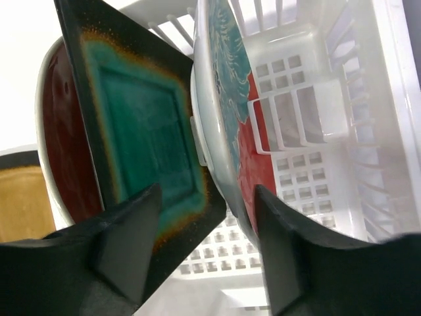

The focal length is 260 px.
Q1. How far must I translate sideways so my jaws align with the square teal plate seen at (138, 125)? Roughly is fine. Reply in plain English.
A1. With respect to the gripper tips, the lateral displacement of the square teal plate seen at (138, 125) is 61mm left.

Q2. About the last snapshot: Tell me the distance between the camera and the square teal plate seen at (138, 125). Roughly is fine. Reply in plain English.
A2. The square teal plate seen at (138, 125) appears at a camera distance of 219mm.

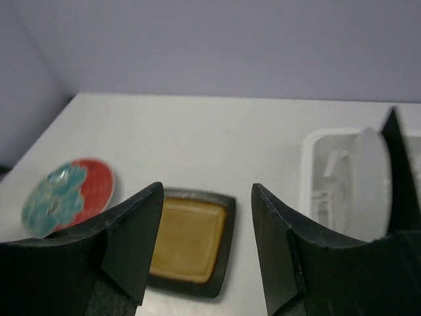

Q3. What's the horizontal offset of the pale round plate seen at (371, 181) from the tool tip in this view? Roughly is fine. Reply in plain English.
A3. To line the gripper up with the pale round plate seen at (371, 181), it needs to move 197mm right.

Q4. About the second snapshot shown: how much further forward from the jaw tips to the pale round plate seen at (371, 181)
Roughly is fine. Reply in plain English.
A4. Looking down the gripper's axis, the fingertips are behind the pale round plate seen at (371, 181) by 100mm.

